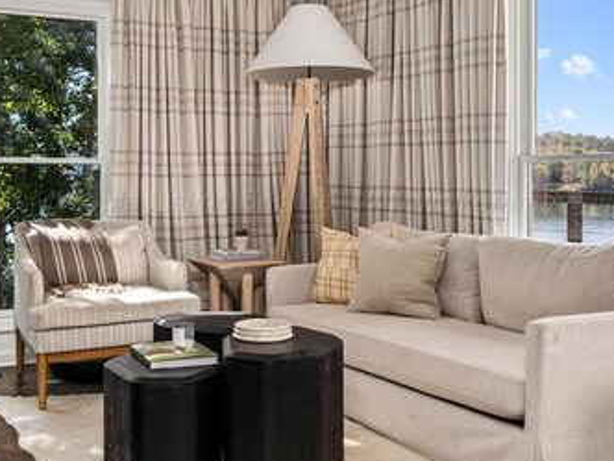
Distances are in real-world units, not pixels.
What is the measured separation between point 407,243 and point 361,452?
114 centimetres

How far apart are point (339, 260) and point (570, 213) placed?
3.93 feet

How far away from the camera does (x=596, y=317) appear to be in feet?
9.84

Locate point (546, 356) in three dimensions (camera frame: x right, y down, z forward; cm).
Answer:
(80, 42, 284)

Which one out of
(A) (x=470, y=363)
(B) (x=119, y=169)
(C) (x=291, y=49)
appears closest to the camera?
(A) (x=470, y=363)

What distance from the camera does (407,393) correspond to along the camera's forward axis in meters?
3.41

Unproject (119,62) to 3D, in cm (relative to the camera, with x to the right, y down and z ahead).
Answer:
(-117, -105, 503)

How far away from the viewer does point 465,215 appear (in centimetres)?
459

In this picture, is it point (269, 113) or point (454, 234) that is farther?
point (269, 113)

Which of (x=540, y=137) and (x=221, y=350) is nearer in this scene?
(x=221, y=350)

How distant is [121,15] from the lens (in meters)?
5.01

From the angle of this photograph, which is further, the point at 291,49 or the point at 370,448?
the point at 291,49

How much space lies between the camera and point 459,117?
461 centimetres

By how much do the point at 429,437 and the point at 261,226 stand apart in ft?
8.56

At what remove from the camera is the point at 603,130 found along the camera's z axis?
416 cm

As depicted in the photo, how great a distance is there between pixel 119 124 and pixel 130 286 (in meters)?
1.12

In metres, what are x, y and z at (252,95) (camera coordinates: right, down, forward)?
(-0.37, -0.92, 5.56)

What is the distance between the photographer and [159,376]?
2880 mm

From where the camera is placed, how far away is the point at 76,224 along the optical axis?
184 inches

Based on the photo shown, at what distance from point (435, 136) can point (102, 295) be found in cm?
207

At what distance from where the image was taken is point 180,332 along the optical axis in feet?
10.5

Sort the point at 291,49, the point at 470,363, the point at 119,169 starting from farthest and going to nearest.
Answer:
the point at 119,169 → the point at 291,49 → the point at 470,363

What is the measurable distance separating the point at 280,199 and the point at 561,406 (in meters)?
3.10
